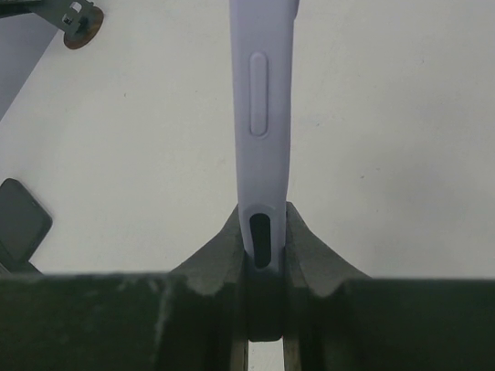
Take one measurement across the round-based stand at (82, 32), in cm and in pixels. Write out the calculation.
True size: about 9.4 cm
Edge pixels: (67, 47), (103, 13)
Apparent size = sqrt((103 - 67)^2 + (47 - 13)^2) = 50 px
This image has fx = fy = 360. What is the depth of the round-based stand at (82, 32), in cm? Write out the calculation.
Distance from the camera = focal length * true size / apparent size = 360 * 9.4 / 50 = 67.7 cm
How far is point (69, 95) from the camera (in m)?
0.60
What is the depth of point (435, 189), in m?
0.31
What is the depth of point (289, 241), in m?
0.10
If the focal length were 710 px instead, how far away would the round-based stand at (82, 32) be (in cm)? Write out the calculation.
Distance from the camera = focal length * true size / apparent size = 710 * 9.4 / 50 = 133.5 cm
